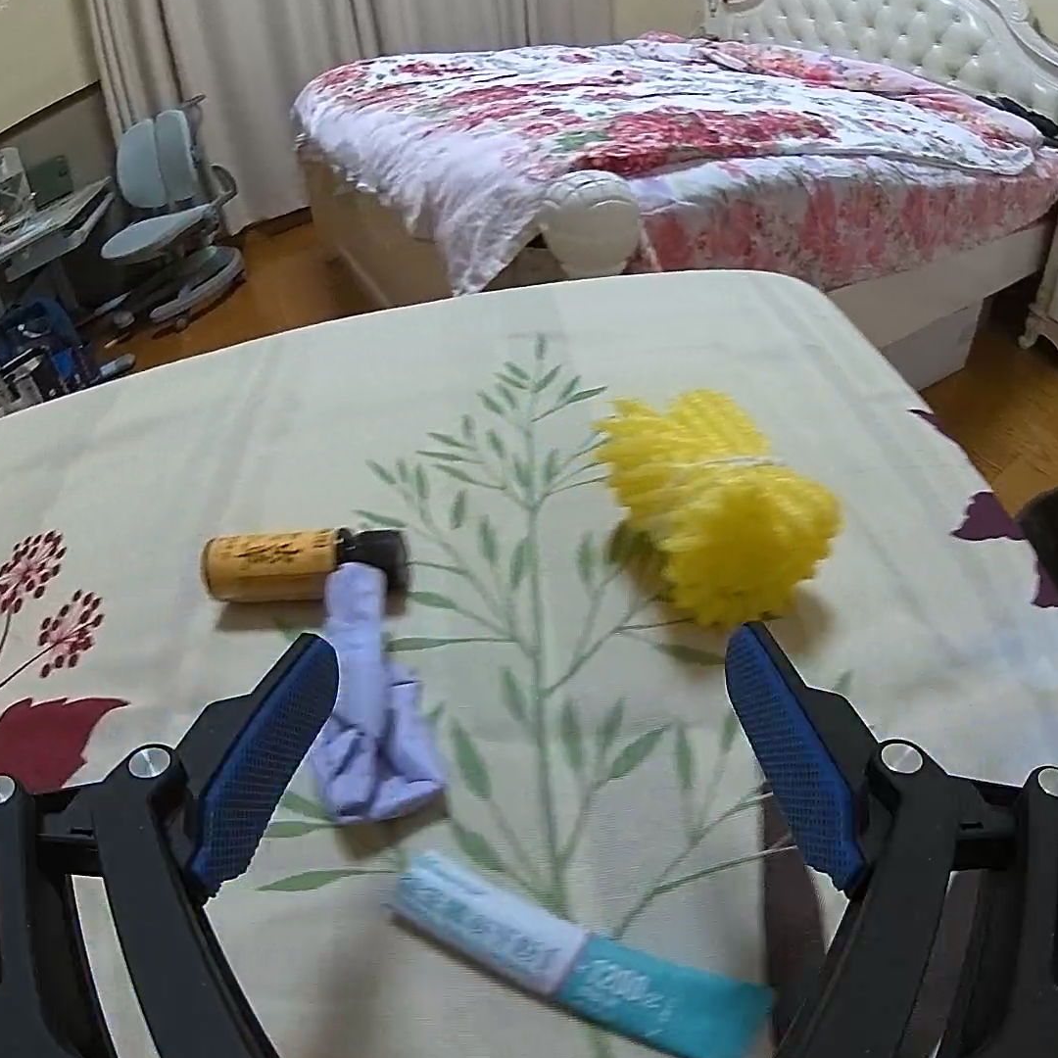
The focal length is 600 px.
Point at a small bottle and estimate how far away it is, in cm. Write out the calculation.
Pixel: (240, 567)
Opposite edges: (302, 531), (307, 601)
Size in pixels = √((307 - 302)² + (601 - 531)²) = 70 px
Actual size ≈ 2.3 cm
Depth = focal length · actual size / size in pixels = 600 · 2.3 / 70 = 19.7 cm
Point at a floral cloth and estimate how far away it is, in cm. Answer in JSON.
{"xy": [823, 169], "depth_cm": 64.7}
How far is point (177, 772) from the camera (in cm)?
6.6
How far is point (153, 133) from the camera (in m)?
1.681
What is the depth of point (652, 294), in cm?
33.0
